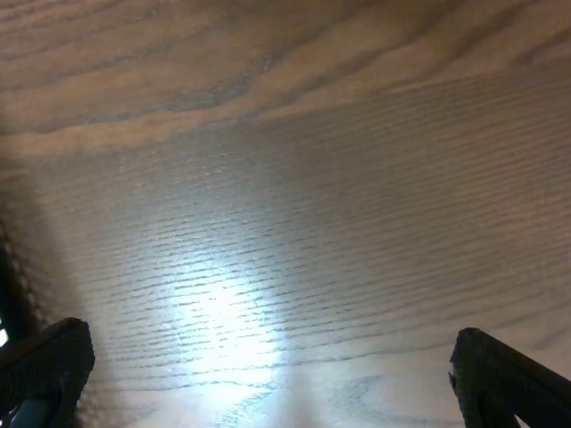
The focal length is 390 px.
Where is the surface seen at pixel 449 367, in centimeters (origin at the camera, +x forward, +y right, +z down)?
(26.2, 10.9, 10.3)

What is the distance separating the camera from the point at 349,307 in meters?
0.250

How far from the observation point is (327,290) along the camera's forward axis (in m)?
0.247

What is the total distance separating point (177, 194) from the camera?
230 millimetres

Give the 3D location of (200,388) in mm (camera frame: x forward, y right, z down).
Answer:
(268, -60, 122)

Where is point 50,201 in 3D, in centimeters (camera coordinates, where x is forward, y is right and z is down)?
(23.2, -14.5, -0.8)

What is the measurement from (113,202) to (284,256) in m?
0.110

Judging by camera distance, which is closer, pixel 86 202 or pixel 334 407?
pixel 86 202

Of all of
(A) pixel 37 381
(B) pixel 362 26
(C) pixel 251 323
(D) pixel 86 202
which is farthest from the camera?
(C) pixel 251 323

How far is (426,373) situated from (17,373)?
25.4cm

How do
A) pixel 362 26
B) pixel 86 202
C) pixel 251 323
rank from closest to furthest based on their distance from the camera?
pixel 362 26 → pixel 86 202 → pixel 251 323

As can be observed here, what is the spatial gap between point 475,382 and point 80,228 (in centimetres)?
22.9

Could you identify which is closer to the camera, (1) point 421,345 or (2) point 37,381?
(2) point 37,381

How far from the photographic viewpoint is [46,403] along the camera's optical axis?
7.8 cm

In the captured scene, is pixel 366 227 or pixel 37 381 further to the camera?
pixel 366 227

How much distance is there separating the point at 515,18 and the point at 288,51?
119 mm

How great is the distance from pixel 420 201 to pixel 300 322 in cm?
10.7

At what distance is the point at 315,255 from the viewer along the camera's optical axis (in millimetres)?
240

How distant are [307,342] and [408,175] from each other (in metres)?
0.126

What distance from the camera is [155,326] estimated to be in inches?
10.03

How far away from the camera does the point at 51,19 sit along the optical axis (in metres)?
0.203

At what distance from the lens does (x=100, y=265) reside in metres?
0.243

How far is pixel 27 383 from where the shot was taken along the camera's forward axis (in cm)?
7.1
